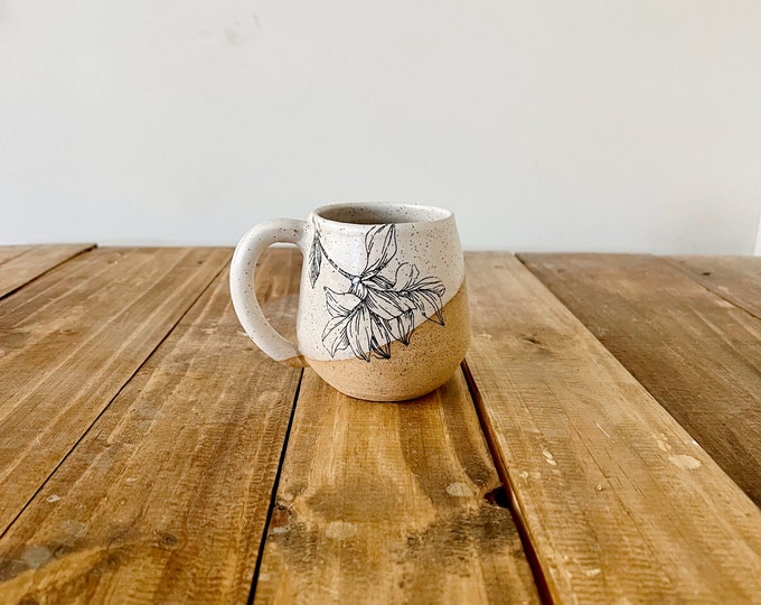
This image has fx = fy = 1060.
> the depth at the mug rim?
The depth is 59.6cm.
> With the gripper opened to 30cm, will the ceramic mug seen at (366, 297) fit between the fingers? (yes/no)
Yes.
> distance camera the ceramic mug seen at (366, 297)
I'd estimate 53.7cm.
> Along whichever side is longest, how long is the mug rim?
It's about 7.6cm long.
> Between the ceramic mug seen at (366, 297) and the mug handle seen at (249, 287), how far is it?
6.8cm or so.
